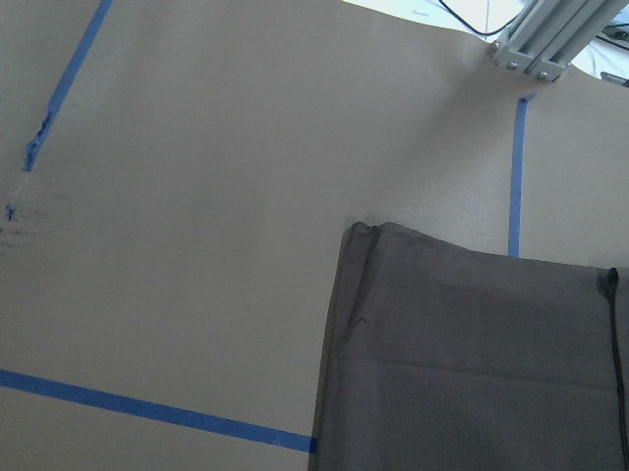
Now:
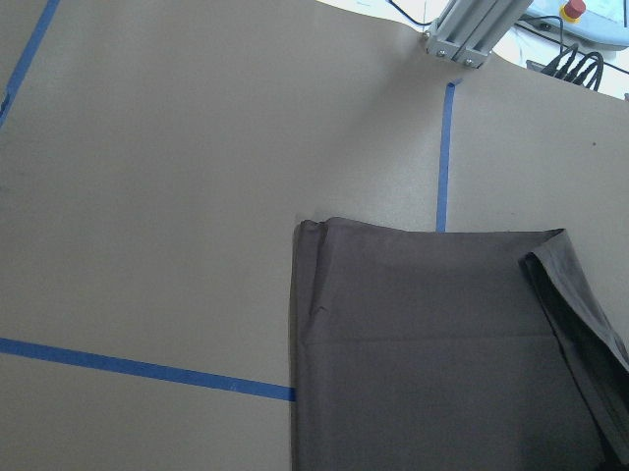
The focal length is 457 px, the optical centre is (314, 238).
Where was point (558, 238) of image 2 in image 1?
out of view
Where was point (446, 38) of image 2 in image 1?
[519, 49]
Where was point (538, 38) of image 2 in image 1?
[612, 48]
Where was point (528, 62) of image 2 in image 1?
[603, 74]
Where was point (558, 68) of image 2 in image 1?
out of view
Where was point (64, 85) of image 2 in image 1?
[107, 102]
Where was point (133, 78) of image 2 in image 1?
[178, 95]
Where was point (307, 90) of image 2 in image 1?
[363, 107]
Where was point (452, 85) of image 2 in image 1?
[524, 101]
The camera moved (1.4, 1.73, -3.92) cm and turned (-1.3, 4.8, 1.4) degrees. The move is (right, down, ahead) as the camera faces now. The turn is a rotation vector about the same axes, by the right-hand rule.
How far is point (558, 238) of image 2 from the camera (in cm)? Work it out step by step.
In image 1: out of view, so can't triangulate
Estimated depth ≈ 46.9 cm
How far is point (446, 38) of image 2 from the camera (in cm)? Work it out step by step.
In image 1: (519, 49)
Lens distortion: small
With the camera's turn undone = (519, 49) rotated by (1.3, -4.8, -1.4) degrees = (472, 39)
Shift in x = 472 - 446 = 26 px
Pixels from centre = 472 - 314 = 158 px
Depth = (focal length · move right - pixels from centre · move ahead) / shift = (457 · 1.4 - 158 · (-3.92)) / 26 = (639.8 - (-619.36)) / 26 = 1259.16 / 26 = 48.4 cm
